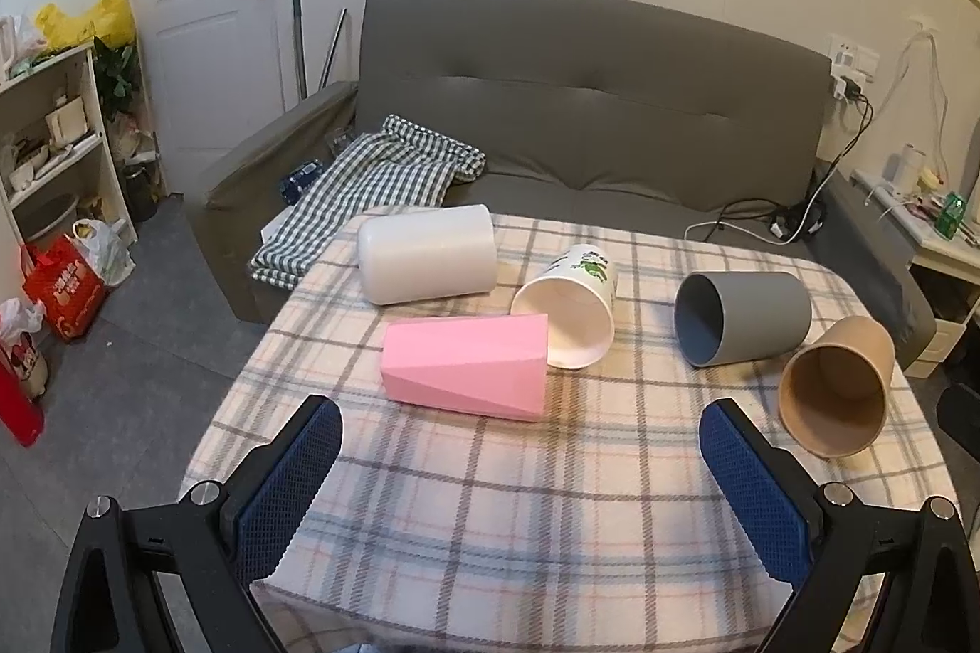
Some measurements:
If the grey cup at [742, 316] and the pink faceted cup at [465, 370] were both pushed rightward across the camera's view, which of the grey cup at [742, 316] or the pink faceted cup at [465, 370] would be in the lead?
the grey cup
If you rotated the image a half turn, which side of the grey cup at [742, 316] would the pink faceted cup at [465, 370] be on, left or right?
right
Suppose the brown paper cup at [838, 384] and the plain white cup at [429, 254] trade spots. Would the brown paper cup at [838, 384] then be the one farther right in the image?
no
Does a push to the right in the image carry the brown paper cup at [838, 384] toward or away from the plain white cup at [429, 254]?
away from
